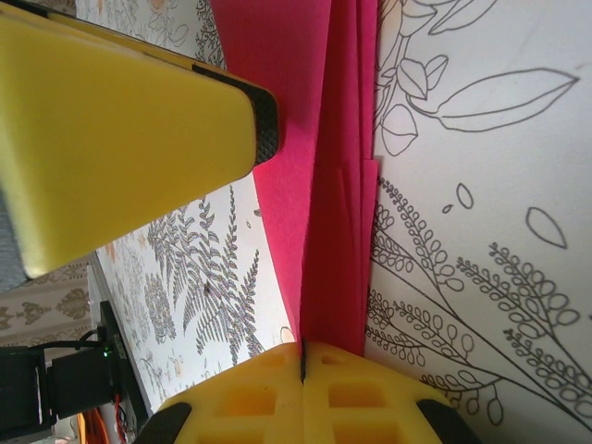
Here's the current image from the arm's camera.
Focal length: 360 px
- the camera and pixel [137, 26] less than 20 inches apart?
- Yes
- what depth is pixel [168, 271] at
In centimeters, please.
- Around 21.8 centimeters
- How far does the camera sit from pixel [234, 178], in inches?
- Around 2.6 inches
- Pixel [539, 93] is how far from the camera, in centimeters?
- Around 5.1 centimeters
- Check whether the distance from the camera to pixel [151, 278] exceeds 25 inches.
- No
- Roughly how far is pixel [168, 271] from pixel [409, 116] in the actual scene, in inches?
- Around 7.3 inches
